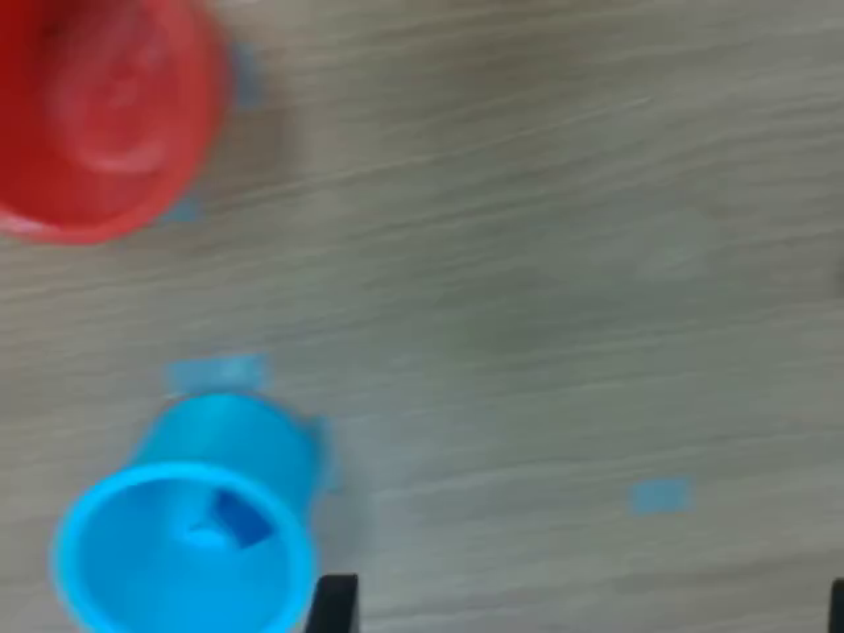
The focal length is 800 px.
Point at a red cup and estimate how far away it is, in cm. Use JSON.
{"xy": [115, 85], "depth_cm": 31.4}
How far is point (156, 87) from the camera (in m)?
0.31
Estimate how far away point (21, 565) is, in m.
0.41
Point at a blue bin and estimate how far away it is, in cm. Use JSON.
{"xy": [189, 541], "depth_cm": 39.5}
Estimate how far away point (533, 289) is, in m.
0.35
